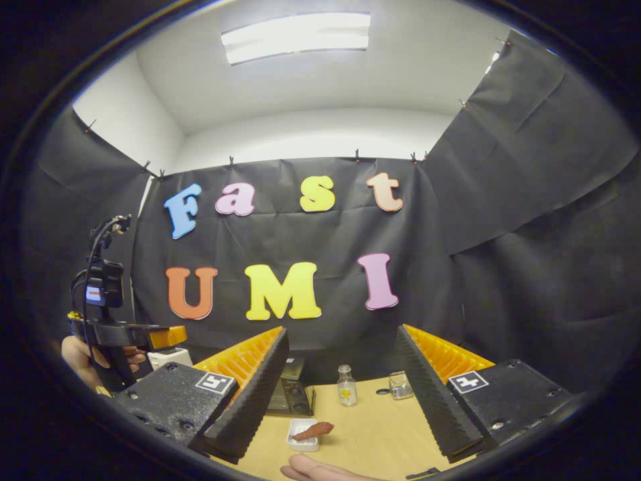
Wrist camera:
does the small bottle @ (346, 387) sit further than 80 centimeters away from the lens no
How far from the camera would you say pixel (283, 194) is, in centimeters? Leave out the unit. 127.3
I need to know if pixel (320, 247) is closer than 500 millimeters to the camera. no
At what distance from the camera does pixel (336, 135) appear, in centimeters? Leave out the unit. 207.9
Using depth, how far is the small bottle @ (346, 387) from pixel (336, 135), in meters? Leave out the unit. 2.405
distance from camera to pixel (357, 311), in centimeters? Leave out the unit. 99.8
